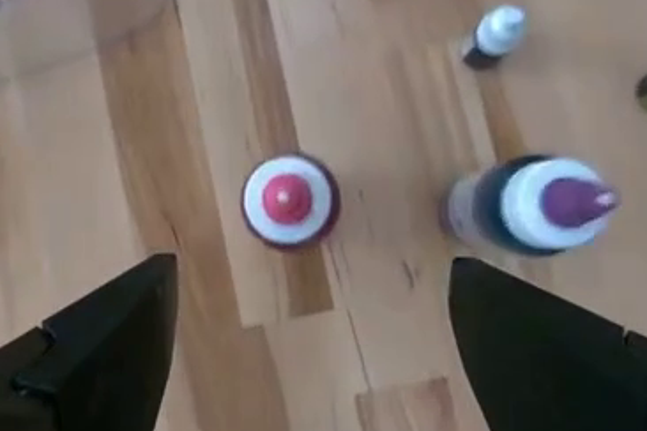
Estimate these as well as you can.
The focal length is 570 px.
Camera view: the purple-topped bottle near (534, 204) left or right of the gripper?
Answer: right
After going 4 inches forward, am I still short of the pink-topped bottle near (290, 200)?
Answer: no
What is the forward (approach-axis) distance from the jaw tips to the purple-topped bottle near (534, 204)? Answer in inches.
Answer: about 2.4 inches
